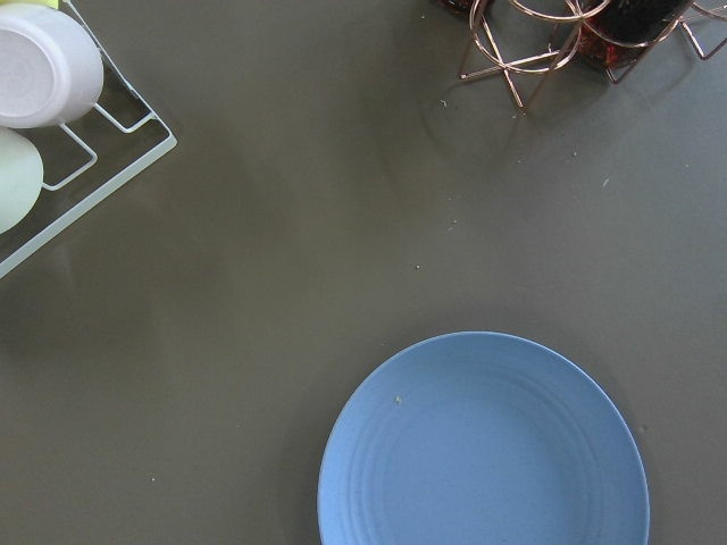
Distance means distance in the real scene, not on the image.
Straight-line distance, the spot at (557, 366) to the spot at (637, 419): 3.1 in.
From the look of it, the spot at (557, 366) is 15.1 in from the camera.
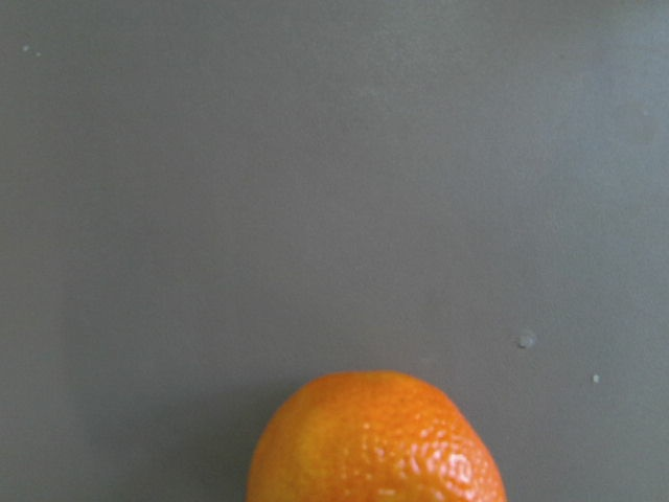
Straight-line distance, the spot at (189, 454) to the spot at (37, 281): 3.2 in.
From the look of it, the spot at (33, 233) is 6.7 in from the camera.
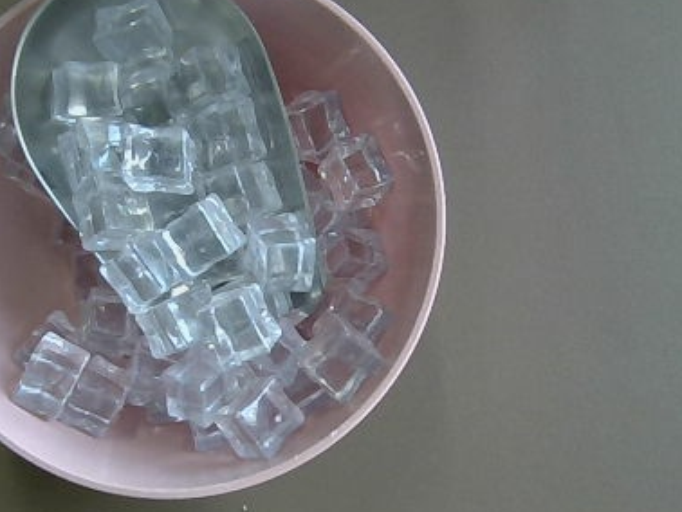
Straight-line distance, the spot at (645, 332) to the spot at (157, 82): 9.5 in.
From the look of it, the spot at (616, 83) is 16.1 in from the camera.
